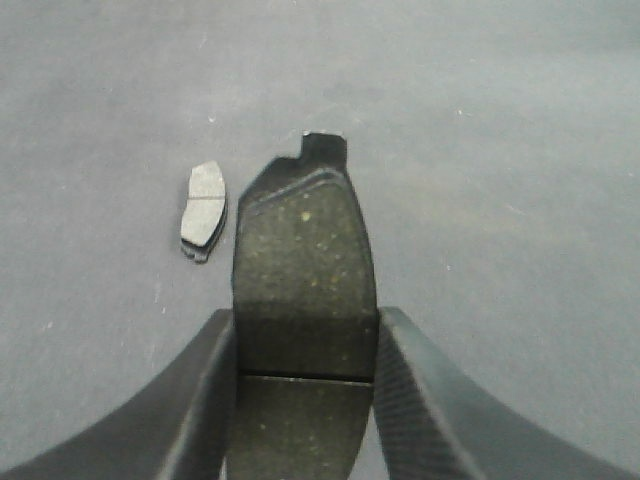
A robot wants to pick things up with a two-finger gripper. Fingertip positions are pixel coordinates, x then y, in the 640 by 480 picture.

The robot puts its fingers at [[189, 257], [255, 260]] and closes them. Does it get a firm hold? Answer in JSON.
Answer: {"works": false, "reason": "slips"}

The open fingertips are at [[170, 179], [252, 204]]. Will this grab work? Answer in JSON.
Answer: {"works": true}

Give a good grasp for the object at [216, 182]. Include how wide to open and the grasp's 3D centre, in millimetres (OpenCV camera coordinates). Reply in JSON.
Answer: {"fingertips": [[176, 208], [239, 208]], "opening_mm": 56, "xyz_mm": [-90, -8, 444]}

